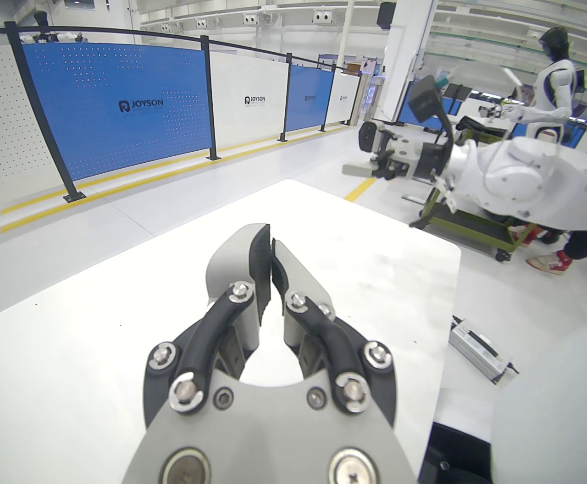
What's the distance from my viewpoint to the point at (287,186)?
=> About 30.5 inches
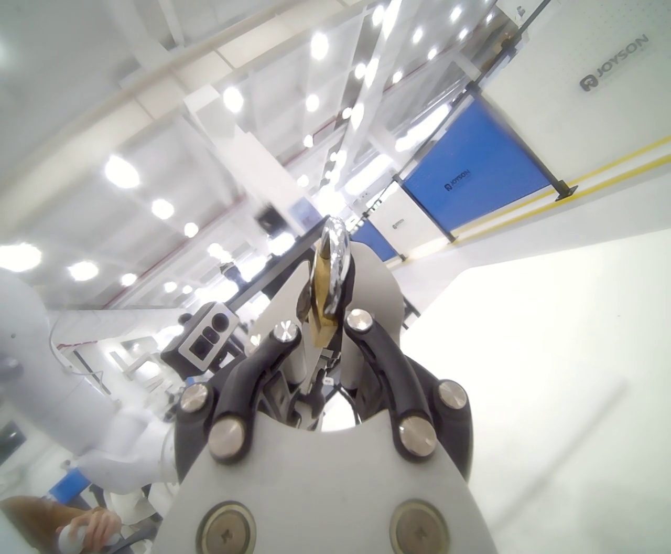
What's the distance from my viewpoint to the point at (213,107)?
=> About 103.7 inches
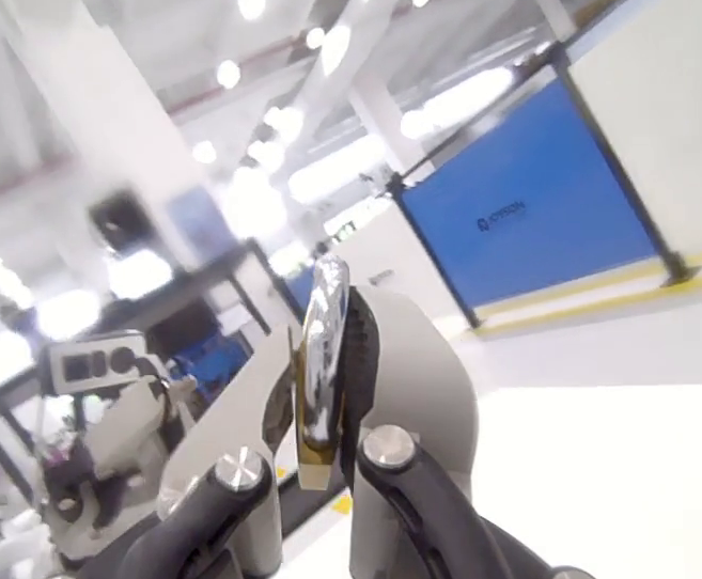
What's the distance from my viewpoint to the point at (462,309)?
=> About 138.7 inches
